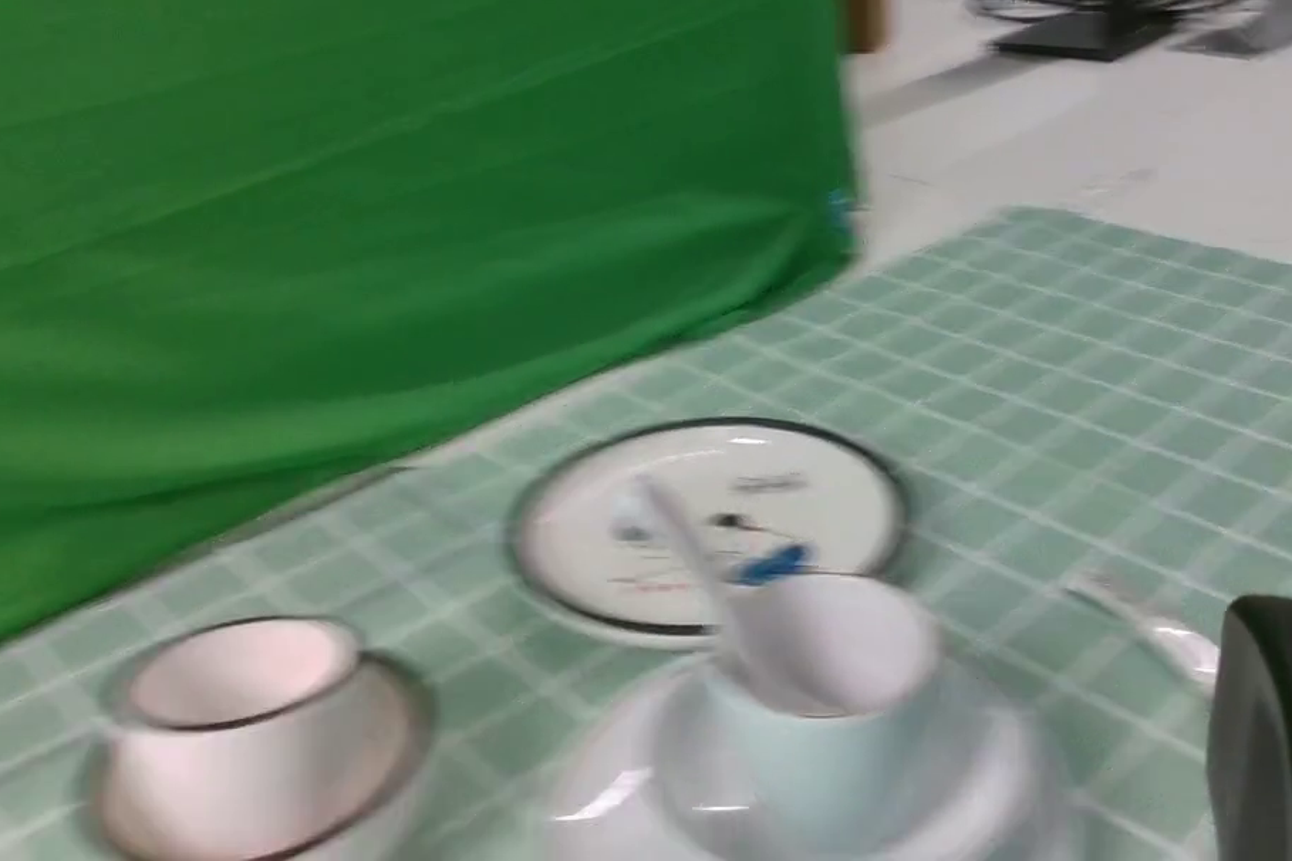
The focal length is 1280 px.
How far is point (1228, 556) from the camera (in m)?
0.602
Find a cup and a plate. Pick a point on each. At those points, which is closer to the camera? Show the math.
Cup: pixel (833, 763), depth ≈ 39.3 cm
Plate: pixel (782, 489), depth ≈ 65.7 cm
Depths: 39.3 < 65.7
Closer: cup
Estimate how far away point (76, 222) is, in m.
0.575
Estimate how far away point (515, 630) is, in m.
0.569
